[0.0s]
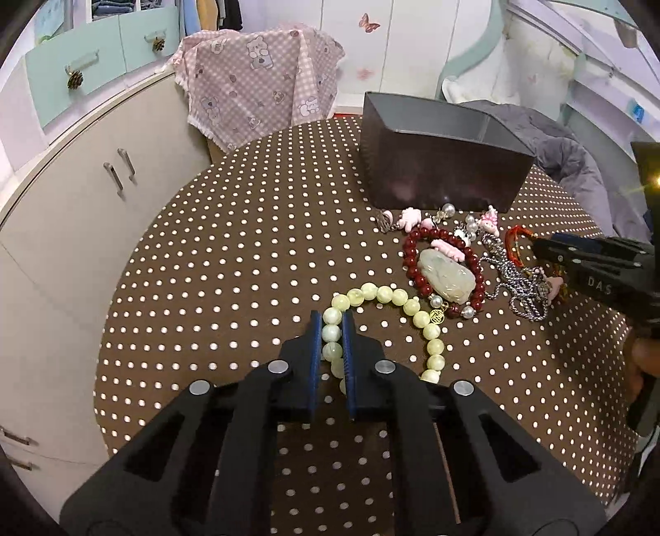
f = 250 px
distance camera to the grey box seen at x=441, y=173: 7 inches.
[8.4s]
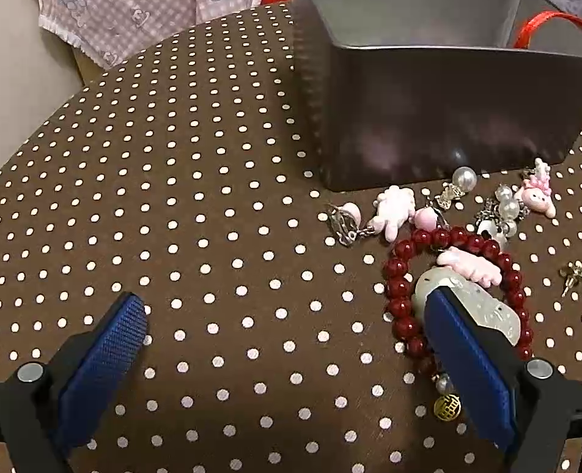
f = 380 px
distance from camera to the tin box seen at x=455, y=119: 5 inches.
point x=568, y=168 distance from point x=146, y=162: 9 inches.
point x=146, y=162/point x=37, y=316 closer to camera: Point x=37, y=316.
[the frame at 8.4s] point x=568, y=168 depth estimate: 6 inches.
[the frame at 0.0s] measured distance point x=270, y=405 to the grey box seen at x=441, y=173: 7 inches.
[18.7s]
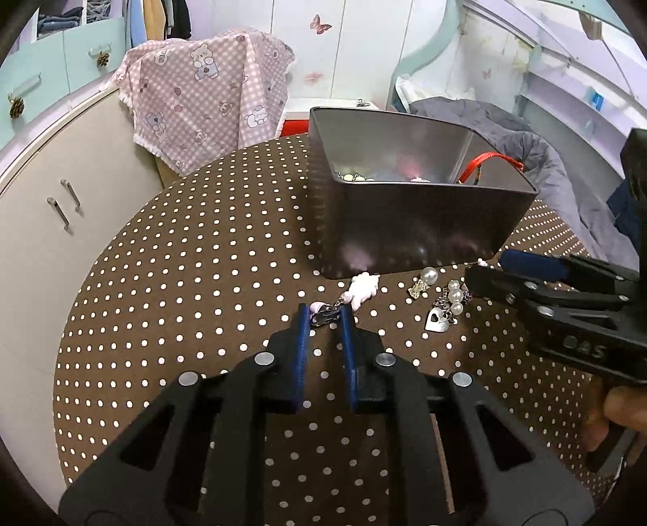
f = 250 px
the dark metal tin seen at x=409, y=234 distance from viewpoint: 5 inches.
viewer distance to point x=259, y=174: 8 inches.
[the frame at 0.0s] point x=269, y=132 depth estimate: 34 inches.
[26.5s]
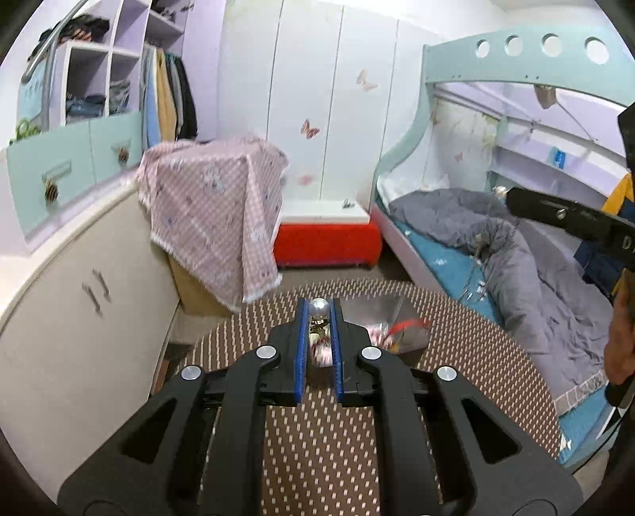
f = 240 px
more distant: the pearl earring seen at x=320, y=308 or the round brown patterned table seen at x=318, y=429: The round brown patterned table.
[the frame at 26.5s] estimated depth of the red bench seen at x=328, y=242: 59 inches.
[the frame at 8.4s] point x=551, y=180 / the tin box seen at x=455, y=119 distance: 3 inches.
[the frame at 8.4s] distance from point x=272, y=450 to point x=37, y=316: 4 inches.
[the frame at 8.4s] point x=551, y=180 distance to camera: 6 inches.
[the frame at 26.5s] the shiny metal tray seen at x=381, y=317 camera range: 13 inches.
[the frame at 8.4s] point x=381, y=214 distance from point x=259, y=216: 2 inches.
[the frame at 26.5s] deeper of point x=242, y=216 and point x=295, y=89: Point x=295, y=89.
